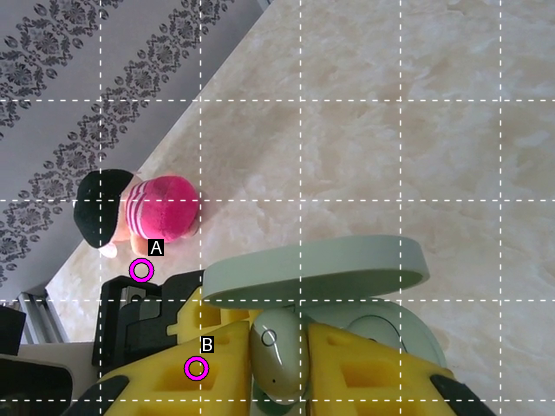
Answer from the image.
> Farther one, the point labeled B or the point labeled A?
The point labeled A is further.
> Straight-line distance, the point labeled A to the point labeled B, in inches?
Around 17.2 inches.
